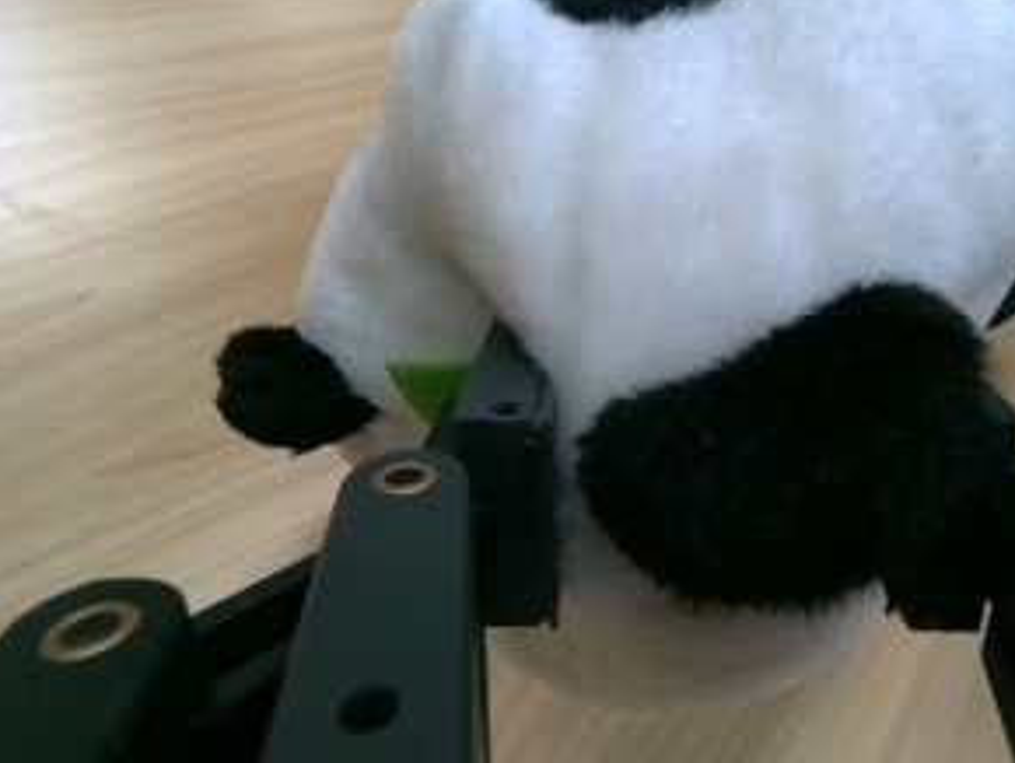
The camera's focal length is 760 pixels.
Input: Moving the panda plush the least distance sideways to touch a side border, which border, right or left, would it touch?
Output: right
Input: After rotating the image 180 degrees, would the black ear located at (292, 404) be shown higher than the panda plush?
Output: yes
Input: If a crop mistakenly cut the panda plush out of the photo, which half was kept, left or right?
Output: left
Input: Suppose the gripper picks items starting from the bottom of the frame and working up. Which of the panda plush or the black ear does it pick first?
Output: the black ear
